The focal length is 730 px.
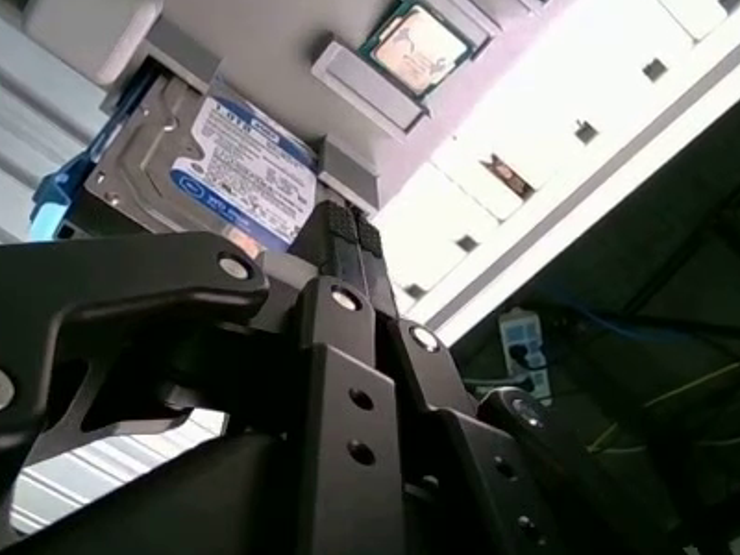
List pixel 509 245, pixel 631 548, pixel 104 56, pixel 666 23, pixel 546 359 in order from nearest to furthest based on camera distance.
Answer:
pixel 631 548
pixel 104 56
pixel 666 23
pixel 509 245
pixel 546 359

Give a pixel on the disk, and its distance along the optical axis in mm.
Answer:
[228, 165], 278 mm

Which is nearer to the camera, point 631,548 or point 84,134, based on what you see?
point 631,548

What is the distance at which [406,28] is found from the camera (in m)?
0.324

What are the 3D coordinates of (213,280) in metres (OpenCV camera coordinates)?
(-0.023, 0.000, 0.106)

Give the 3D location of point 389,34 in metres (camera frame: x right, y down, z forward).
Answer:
(0.008, -0.107, 0.328)

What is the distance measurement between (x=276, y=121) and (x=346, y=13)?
5.9cm

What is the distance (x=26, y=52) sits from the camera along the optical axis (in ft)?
1.101

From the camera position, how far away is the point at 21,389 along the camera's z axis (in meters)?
0.069

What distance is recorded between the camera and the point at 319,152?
0.360 m

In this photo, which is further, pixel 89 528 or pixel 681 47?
pixel 681 47

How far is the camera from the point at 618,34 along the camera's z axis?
349 millimetres

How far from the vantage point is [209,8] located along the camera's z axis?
0.324 metres

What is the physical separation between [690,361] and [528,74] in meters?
1.260

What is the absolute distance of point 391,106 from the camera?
34.3 cm

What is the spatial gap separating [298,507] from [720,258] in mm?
1390

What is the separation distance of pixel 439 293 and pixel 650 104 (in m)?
0.141

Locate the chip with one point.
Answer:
(413, 43)

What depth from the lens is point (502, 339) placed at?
1.430 m
